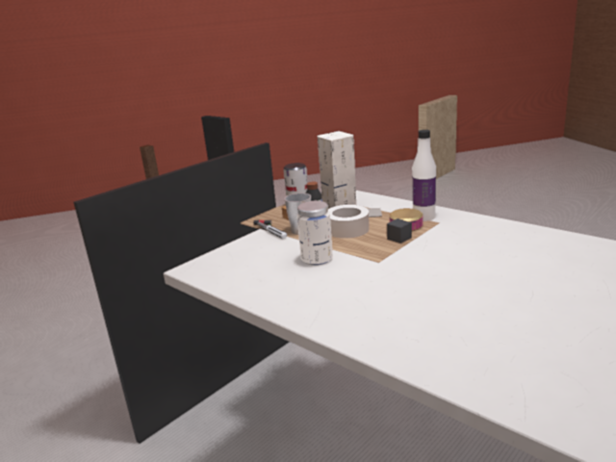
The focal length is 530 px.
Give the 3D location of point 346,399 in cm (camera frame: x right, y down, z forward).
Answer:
(13.5, 58.4, 184.9)

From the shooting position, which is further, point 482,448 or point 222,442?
point 222,442

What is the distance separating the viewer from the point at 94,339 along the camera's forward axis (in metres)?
2.338

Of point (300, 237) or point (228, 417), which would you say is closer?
point (300, 237)

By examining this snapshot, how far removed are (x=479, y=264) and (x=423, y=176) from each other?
300 mm

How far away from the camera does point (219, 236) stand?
180.5cm

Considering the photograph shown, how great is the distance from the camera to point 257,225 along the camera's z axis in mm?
1460

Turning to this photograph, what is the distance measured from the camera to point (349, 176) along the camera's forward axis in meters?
1.444

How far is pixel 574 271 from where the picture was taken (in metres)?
1.084

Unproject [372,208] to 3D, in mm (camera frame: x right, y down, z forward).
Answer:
(180, -64, 1502)

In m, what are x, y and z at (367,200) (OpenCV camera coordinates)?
(0.175, -0.089, 1.576)

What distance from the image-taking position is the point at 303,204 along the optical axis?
1.198m

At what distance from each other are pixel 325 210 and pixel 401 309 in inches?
11.35

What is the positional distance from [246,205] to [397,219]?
0.715 m

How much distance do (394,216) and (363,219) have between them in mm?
83

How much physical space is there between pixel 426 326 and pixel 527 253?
0.378 metres

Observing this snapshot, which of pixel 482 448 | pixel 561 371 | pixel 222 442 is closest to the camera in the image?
pixel 561 371

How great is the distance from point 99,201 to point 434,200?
0.901m

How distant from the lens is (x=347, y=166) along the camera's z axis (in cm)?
143.1

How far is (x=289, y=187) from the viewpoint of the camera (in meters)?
1.537

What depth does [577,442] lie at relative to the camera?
2.228 ft

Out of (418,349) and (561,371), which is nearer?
(561,371)

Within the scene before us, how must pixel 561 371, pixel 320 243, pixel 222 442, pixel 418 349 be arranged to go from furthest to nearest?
pixel 222 442 → pixel 320 243 → pixel 418 349 → pixel 561 371
